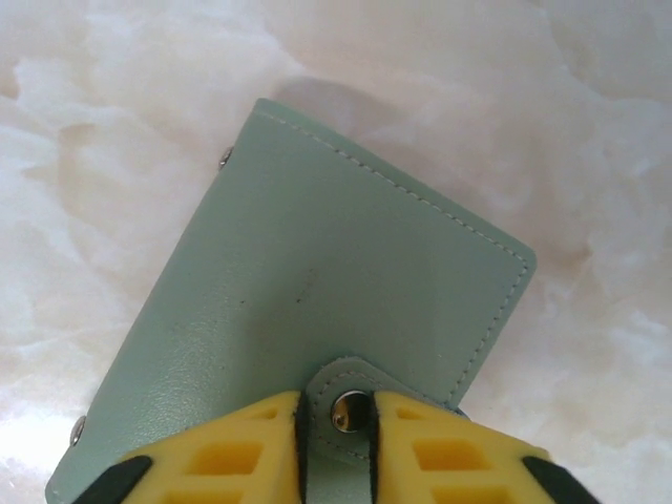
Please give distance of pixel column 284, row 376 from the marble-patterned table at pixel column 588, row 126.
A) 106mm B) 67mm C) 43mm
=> A) 106mm
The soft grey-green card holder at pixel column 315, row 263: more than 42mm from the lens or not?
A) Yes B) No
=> A) Yes
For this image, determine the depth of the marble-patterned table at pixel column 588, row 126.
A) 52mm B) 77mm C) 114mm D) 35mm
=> C) 114mm
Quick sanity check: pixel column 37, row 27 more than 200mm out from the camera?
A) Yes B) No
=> B) No
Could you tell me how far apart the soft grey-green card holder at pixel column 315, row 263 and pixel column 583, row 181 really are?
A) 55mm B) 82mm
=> B) 82mm
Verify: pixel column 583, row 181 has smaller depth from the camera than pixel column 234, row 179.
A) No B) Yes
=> A) No
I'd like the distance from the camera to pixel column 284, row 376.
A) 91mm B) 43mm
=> A) 91mm
